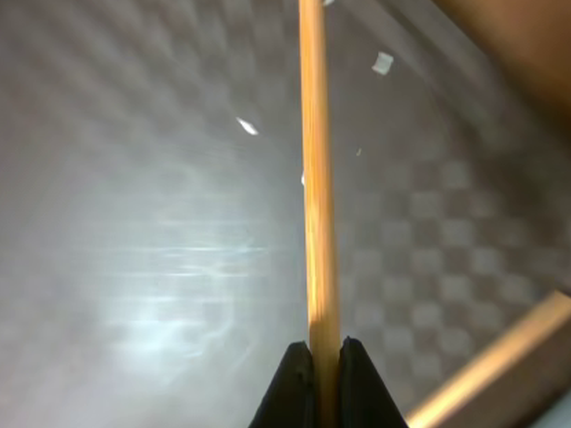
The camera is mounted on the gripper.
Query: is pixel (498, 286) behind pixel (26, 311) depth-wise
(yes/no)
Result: no
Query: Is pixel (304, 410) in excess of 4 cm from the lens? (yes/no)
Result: yes
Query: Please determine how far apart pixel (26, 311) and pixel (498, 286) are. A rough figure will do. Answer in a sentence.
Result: The actual distance between pixel (26, 311) and pixel (498, 286) is close to 24 cm.
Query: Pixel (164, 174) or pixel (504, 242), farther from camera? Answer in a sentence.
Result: Of pixel (164, 174) and pixel (504, 242), the one farther from the camera is pixel (164, 174).
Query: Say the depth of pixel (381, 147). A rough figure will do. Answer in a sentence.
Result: The distance between the camera and pixel (381, 147) comes out to 19 cm.
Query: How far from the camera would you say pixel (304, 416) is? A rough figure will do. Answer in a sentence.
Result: From the viewpoint of this photo, pixel (304, 416) is 7 cm away.
